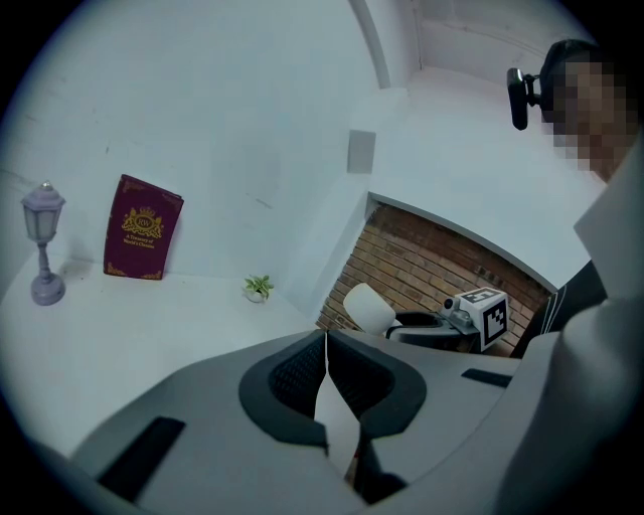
[request] Let me know the depth of the spot at pixel 185,209. Reply in plain English.
[reply] Looking through the camera, the spot at pixel 185,209 is about 12.2 inches away.
[request] Please verify whether the lens is less than 13 inches from the spot at pixel 396,296. (Y/N)
[reply] N
[request] How far off is the spot at pixel 397,231 from whoever took this picture? Reply in plain English.
[reply] The distance between the lens and the spot at pixel 397,231 is 32.8 inches.
[request] I'm trying to tell which is farther from the camera, the spot at pixel 192,297 or the spot at pixel 217,243. Reply in plain English.
[reply] From the camera's viewpoint, the farther of the spot at pixel 192,297 and the spot at pixel 217,243 is the spot at pixel 217,243.
[request] Camera distance of the spot at pixel 299,290? Reply in plain English.
[reply] The picture puts the spot at pixel 299,290 at a depth of 32.0 inches.
[request] Can you measure the spot at pixel 396,296 to the spot at pixel 185,209? Reply in plain English.
[reply] In the real scene, the spot at pixel 396,296 and the spot at pixel 185,209 are separated by 37.9 inches, point to point.
[request] depth of the spot at pixel 311,119
Reply in plain English.
[reply] The distance from the camera to the spot at pixel 311,119 is 18.4 inches.
